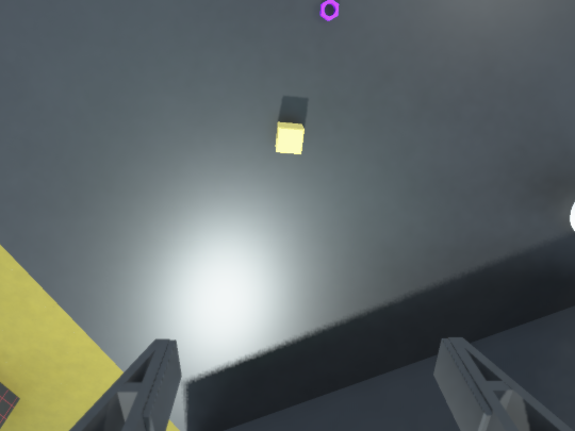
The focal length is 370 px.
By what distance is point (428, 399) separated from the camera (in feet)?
1.73

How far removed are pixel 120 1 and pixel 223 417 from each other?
1.969ft

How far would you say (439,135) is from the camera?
0.42 m

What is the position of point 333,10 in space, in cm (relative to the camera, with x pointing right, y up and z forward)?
(4.4, 19.8, 35.5)

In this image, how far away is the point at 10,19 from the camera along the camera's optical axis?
0.34 m

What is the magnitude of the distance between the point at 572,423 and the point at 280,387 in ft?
1.23

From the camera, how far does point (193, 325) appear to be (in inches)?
20.26

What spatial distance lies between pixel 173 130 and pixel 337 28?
19.8 cm

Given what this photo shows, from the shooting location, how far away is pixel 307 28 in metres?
0.36

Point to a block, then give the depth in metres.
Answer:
(290,137), 0.380 metres

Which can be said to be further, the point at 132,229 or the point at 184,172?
the point at 132,229

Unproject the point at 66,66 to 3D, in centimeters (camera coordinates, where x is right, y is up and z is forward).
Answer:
(-22.0, 14.8, 35.9)

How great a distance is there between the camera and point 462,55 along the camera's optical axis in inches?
15.05

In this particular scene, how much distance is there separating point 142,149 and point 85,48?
0.357 feet

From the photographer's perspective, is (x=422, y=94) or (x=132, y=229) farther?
(x=132, y=229)

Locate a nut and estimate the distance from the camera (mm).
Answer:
[334,13], 349 mm

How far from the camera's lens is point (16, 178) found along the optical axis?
404 millimetres

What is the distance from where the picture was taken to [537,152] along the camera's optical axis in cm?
43.6
